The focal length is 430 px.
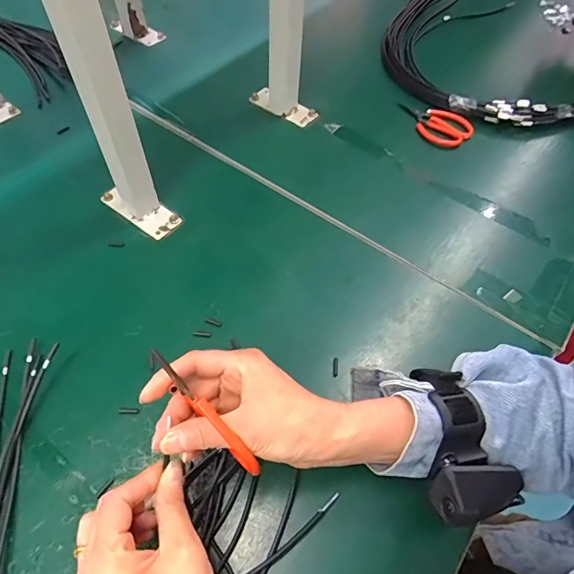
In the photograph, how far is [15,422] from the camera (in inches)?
14.46

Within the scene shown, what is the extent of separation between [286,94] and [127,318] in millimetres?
375

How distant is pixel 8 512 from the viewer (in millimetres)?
330

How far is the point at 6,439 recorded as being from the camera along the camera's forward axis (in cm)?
35.9

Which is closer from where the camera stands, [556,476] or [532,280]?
[556,476]

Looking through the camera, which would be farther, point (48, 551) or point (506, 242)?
point (506, 242)

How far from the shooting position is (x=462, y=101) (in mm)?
620

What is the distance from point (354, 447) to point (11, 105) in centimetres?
64.8

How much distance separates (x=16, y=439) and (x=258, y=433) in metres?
0.228

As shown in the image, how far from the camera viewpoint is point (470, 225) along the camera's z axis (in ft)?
1.676

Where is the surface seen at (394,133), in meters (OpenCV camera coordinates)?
(0.147, -0.209, 0.590)

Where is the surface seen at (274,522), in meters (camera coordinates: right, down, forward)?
(-0.010, 0.179, 0.332)

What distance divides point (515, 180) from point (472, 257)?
14.3 cm

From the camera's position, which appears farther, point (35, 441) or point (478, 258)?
point (478, 258)

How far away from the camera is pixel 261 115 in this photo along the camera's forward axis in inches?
24.91

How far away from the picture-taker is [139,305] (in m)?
0.439

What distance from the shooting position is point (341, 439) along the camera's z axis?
0.930 ft

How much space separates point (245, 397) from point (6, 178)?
1.865 ft

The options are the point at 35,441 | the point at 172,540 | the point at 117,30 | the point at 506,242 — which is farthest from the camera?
the point at 117,30

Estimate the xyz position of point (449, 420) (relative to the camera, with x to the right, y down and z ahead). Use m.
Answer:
(0.110, 0.091, 0.295)

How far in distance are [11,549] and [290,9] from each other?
584mm

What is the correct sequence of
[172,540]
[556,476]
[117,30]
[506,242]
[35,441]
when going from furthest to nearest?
[117,30], [506,242], [35,441], [556,476], [172,540]

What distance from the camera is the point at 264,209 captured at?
0.513 meters
